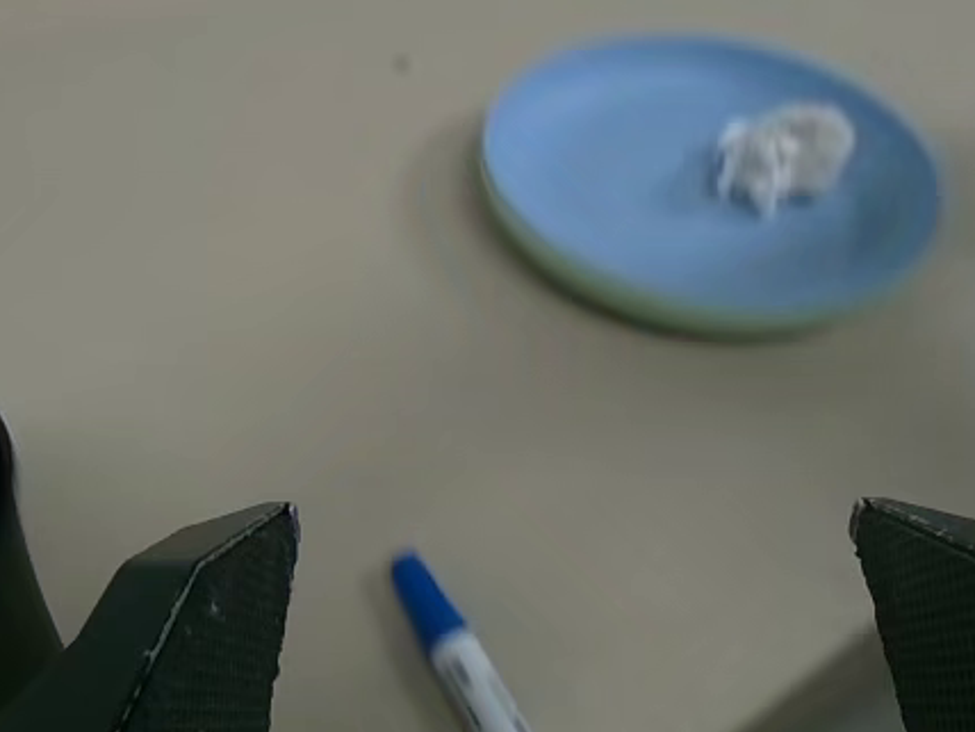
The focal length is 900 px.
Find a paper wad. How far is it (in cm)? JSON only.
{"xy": [782, 153], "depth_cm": 38.4}
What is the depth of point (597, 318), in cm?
34.2
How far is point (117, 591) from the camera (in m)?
0.073
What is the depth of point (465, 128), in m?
0.433
